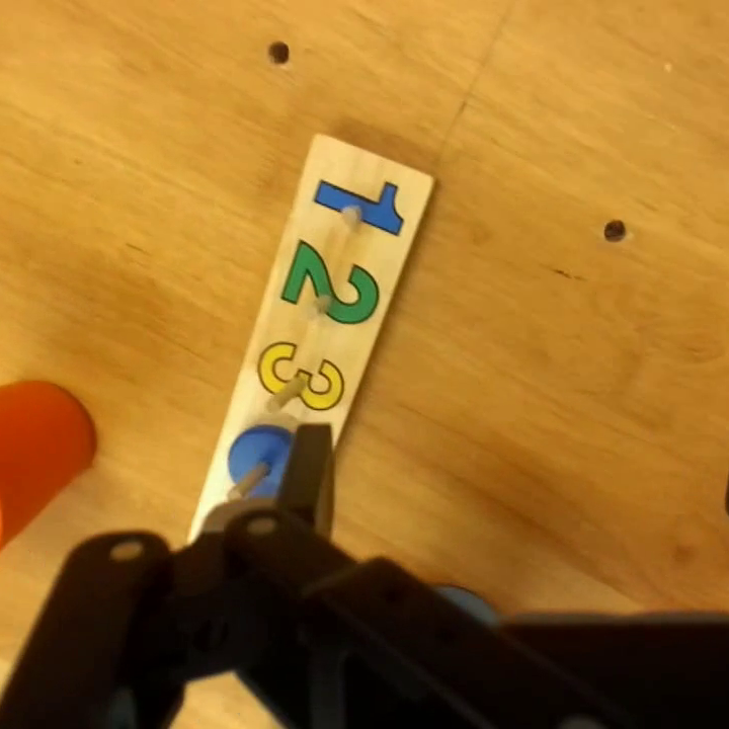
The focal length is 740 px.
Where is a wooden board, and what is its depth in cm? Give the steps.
Position in the image: (363, 193)
Edges: (251, 334), (364, 372)
Span in the image = sqrt((364 - 251)^2 + (372 - 334)^2) = 119 px
True span: about 5.5 cm
Depth = focal length * true span / span in the image = 740 * 5.5 / 119 = 34.2 cm
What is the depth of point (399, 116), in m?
0.311
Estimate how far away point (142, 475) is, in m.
0.386
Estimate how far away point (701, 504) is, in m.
0.330
